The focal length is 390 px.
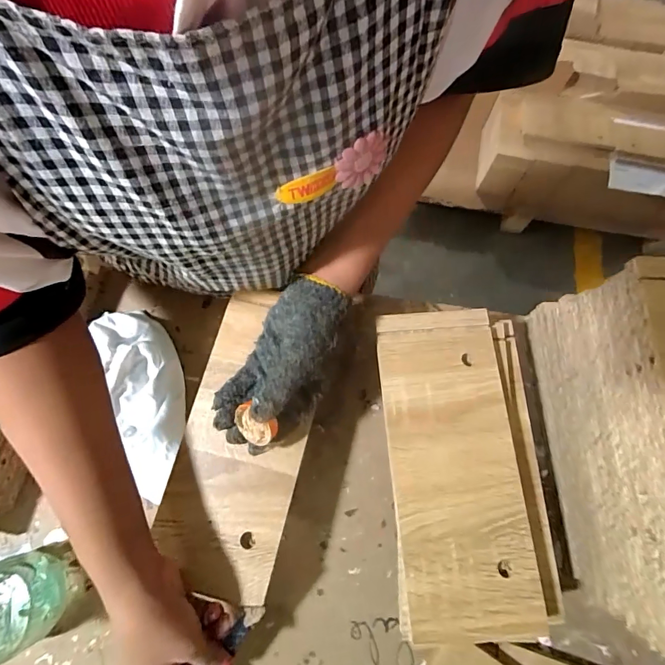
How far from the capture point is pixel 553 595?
371mm

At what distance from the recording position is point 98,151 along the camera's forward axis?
0.191m

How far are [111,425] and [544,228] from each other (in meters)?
1.708

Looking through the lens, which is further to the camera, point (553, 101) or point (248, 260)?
point (553, 101)

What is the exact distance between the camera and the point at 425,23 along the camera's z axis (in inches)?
8.09

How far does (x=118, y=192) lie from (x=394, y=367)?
0.924 feet

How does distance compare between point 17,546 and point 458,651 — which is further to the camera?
point 17,546

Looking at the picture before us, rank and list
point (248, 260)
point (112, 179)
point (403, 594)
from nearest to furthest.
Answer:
point (112, 179)
point (248, 260)
point (403, 594)

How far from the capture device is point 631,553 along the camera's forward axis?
331 millimetres

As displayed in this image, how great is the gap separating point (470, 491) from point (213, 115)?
1.181 ft

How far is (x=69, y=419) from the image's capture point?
31.2cm

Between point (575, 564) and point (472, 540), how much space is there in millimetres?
154

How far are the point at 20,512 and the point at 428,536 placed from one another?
1.474ft

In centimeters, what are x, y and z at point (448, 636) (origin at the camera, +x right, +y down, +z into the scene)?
(9.8, 25.7, 33.3)

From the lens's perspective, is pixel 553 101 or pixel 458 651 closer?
pixel 458 651

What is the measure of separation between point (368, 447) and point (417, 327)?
6.12 inches

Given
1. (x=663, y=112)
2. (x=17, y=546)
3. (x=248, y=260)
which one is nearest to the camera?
(x=248, y=260)

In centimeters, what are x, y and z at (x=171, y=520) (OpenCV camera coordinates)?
(-15.2, 17.8, 37.2)

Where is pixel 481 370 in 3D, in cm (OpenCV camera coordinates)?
(15.2, 3.9, 40.3)

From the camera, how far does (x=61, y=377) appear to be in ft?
1.032

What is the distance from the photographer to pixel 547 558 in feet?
1.249

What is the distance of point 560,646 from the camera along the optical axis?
0.413 m

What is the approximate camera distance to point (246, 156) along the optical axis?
0.700ft
